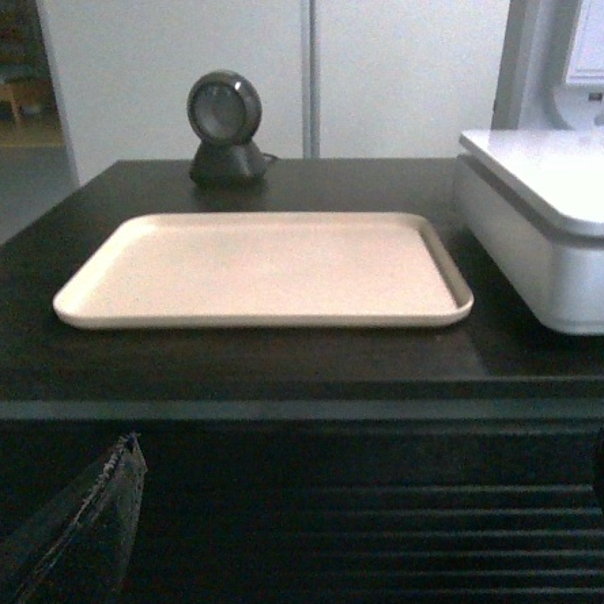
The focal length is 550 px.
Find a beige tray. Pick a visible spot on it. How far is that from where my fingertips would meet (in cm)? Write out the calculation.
Where the fingertips would meet: at (365, 462), depth ~ 10.0 cm
Beige tray: at (174, 268), depth ~ 47.4 cm
Ahead = object depth - fingertip depth = 47.4 - 10.0 = 37.4 cm
Right of the fingertips ~ -13.2 cm
Down from the fingertips ~ -8.3 cm
Straight-line distance = sqrt(ahead**2 + right**2 + down**2) = sqrt(37.4**2 + (-13.2)**2 + (-8.3)**2) = 40.5 cm
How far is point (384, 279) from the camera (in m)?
0.447
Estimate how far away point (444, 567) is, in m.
0.390
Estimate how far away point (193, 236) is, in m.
0.545
